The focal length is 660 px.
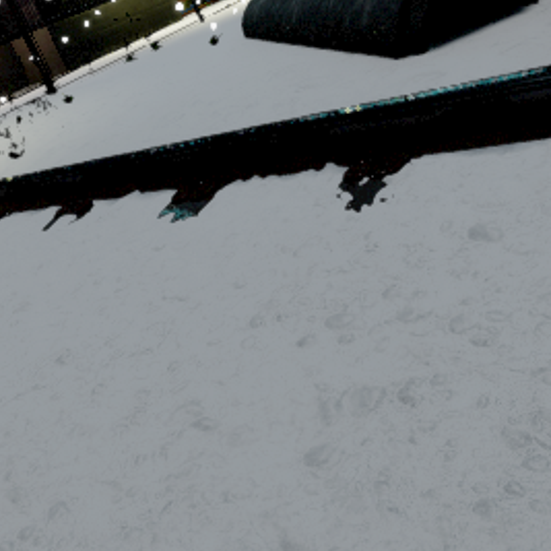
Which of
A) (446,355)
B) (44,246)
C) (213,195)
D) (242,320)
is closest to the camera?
(446,355)

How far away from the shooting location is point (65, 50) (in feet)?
62.8

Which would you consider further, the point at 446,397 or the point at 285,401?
the point at 285,401

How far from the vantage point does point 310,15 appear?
225 inches

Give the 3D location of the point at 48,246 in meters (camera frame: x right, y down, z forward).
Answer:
(-1.01, -0.14, 2.92)

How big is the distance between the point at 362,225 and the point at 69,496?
3.25ft

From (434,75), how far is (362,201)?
172 cm

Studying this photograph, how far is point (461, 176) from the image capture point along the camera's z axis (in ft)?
6.26

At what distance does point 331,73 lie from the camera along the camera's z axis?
447cm

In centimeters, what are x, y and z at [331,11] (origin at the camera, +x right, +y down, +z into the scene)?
(47, -220, 518)

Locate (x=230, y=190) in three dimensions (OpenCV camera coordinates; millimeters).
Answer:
(-179, -345, 2563)

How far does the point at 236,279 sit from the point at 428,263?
22.6 inches

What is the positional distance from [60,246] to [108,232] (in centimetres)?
26

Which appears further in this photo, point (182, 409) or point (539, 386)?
point (182, 409)

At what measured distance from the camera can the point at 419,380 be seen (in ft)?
4.15

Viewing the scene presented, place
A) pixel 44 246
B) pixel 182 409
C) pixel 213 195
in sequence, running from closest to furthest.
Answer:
pixel 182 409, pixel 213 195, pixel 44 246

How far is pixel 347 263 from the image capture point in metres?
1.77

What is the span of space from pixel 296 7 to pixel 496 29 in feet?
9.72

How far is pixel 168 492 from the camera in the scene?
1278 mm

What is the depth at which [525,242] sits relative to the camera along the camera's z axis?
153 cm

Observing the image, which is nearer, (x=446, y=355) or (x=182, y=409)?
(x=446, y=355)

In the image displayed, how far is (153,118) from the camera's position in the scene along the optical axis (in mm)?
5625

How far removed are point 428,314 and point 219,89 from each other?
15.4 feet
